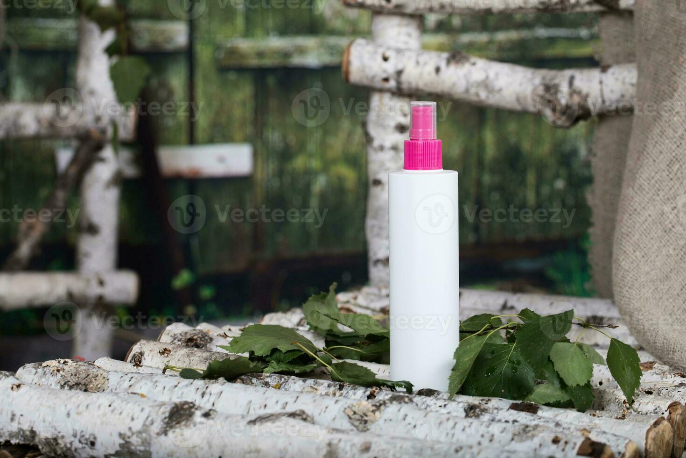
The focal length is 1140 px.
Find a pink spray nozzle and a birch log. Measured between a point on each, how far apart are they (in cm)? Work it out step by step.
Pink spray nozzle: at (423, 139), depth ≈ 69.7 cm
Birch log: at (493, 82), depth ≈ 98.1 cm
Gap in the image plane ≈ 10.8 cm
Depth gap = 98.1 − 69.7 = 28.4 cm
Distance = √(gap in the image plane² + depth gap²) = √(10.8² + 28.4²) = 30.4 cm
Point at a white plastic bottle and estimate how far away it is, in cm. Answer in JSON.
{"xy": [423, 258], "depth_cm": 69.9}
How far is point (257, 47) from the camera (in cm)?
143.0
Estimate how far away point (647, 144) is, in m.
0.854
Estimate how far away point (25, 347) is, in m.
1.387
